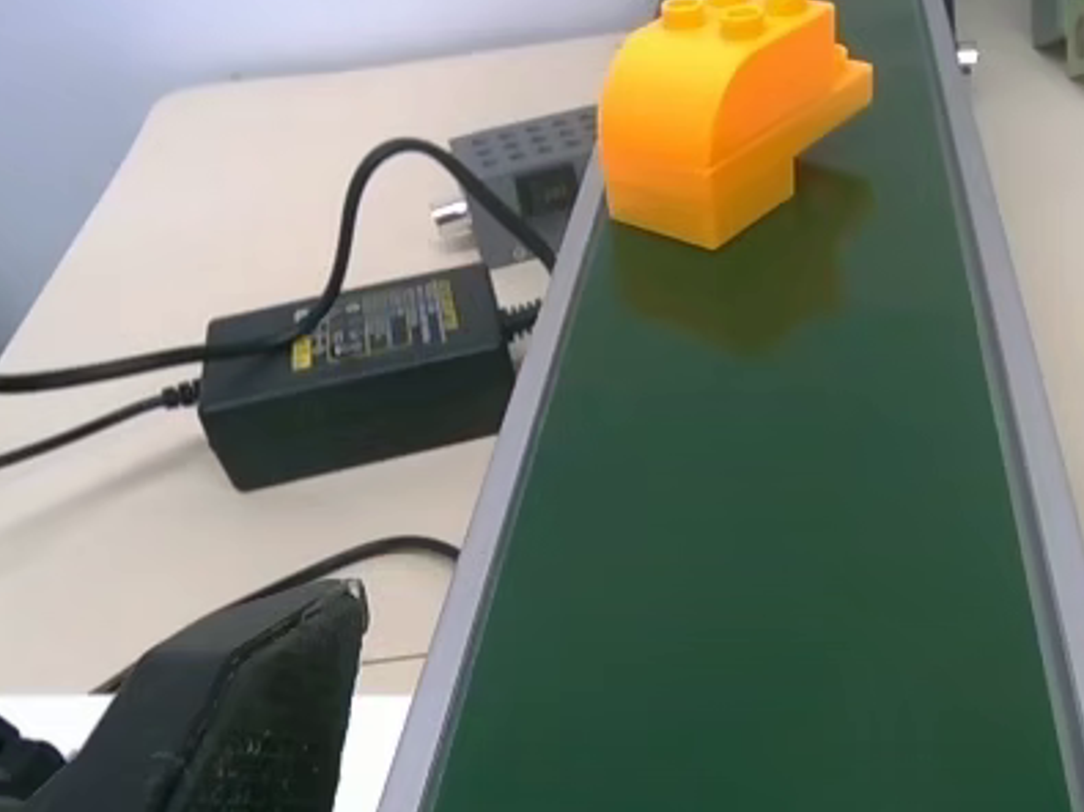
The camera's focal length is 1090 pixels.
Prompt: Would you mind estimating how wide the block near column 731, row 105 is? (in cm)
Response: 6.5

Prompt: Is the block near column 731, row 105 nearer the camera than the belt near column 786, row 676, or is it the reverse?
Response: belt

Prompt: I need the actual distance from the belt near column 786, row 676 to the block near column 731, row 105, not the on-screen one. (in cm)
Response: 13.0

